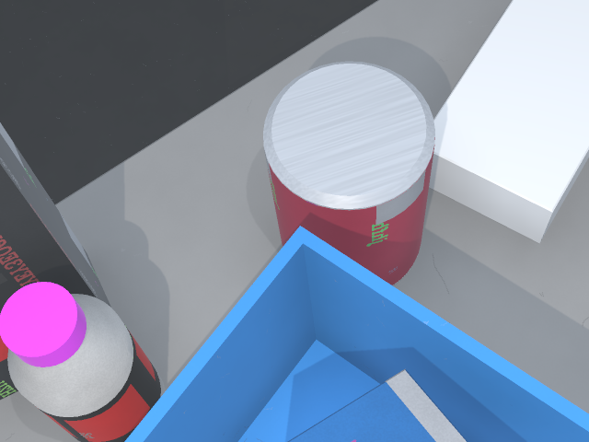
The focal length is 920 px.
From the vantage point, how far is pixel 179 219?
502mm

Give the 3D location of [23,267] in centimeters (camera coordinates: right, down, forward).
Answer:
(-10.9, 1.9, 37.0)

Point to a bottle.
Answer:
(77, 362)

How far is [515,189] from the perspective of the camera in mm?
454

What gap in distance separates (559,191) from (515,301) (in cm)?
6.1

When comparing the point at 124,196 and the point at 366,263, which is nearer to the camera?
the point at 366,263

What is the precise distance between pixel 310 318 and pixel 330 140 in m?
0.090

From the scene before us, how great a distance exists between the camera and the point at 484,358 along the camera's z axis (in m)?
0.334

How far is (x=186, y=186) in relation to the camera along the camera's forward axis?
1.675ft

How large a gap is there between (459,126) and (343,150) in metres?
0.108

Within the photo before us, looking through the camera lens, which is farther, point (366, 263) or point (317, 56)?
point (317, 56)

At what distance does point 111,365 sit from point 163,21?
3.697 ft

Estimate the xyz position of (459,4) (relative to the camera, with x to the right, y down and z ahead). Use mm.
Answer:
(99, -130, 553)

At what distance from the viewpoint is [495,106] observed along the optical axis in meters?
0.476

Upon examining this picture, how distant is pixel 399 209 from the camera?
0.394m

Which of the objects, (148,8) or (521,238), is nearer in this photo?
(521,238)

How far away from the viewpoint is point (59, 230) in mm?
402

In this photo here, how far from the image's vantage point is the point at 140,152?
1.713 ft
